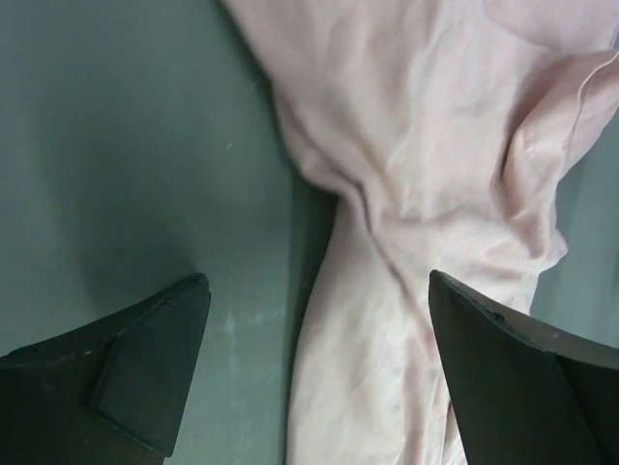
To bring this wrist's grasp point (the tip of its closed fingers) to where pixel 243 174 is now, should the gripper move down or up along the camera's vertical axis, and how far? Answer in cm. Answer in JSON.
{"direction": "up", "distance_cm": 4.2}

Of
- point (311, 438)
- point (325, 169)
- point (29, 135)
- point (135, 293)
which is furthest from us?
point (311, 438)

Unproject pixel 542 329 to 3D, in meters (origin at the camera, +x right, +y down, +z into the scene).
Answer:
(0.054, 0.023, 0.088)

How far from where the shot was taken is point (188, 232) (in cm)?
14.2

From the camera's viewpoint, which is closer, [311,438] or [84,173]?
[84,173]

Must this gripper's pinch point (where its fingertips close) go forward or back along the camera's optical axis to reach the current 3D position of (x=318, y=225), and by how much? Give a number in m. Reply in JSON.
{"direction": "forward", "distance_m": 0.026}

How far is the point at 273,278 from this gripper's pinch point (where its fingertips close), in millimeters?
27

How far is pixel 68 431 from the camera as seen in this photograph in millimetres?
68

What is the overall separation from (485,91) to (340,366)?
170 mm

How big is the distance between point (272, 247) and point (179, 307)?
55 mm

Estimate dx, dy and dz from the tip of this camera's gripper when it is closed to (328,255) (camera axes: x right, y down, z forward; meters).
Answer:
(0.005, -0.009, 0.025)

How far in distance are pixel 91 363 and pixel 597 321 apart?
0.52 m

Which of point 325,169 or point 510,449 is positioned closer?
point 510,449

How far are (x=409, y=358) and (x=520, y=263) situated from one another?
10.1 centimetres

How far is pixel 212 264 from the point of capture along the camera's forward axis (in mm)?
150

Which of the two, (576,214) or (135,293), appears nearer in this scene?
(135,293)

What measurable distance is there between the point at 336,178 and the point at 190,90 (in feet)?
0.22

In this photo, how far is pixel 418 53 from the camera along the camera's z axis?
17.2 centimetres

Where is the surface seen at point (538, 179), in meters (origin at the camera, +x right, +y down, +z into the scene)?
(0.142, -0.034, 0.237)

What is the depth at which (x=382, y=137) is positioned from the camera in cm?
16.7

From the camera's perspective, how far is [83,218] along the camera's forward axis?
0.12 metres

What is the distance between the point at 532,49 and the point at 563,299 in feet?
0.80

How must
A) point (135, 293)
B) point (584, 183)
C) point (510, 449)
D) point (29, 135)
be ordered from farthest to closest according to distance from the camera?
point (584, 183), point (135, 293), point (29, 135), point (510, 449)

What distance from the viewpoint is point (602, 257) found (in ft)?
1.29

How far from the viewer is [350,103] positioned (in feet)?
0.51

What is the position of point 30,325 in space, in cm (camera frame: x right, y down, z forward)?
(-9.2, 3.0, 12.1)

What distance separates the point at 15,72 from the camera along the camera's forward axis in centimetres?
10.6
